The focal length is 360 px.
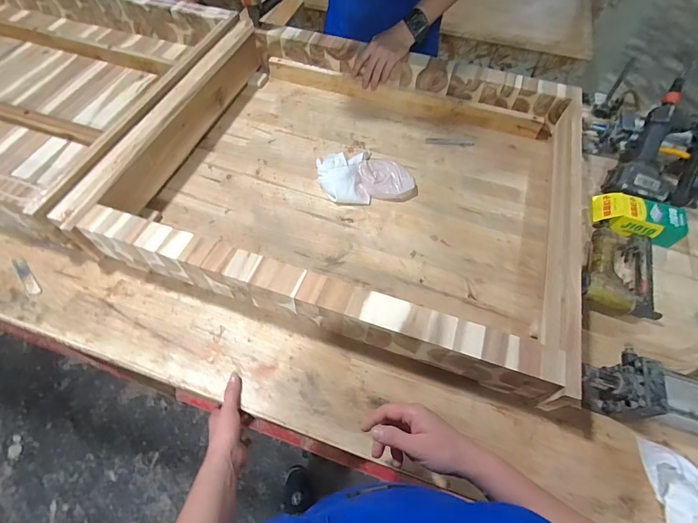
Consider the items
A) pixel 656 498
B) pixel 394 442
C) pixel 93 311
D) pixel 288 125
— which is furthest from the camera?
pixel 288 125

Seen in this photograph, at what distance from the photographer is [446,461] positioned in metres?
0.389

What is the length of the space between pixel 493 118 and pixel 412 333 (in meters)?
0.606

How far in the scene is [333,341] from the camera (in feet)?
1.988

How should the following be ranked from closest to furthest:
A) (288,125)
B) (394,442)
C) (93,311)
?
(394,442) → (93,311) → (288,125)

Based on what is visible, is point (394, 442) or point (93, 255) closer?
point (394, 442)

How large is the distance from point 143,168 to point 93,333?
1.047ft

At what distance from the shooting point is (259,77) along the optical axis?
3.141ft

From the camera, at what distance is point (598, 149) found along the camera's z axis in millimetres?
853

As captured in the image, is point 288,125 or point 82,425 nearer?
point 288,125

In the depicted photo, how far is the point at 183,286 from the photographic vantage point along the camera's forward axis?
2.132ft

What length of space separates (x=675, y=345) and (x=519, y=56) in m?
1.358

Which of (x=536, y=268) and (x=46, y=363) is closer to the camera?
(x=536, y=268)

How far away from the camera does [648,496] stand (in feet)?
1.653

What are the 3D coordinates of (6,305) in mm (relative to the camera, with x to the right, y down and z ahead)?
(-589, 76, 623)

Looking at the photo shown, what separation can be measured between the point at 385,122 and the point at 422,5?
260 millimetres

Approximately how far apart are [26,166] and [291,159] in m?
0.543

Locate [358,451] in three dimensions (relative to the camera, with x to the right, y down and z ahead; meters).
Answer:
(0.013, 0.275, 0.523)

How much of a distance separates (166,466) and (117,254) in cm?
92.8

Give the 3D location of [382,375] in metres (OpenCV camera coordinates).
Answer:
(0.053, 0.183, 0.583)

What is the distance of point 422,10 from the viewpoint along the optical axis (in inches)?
32.16

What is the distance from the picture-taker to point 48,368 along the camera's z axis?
1.355 metres

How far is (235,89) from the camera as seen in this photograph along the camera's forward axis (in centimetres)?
91.2
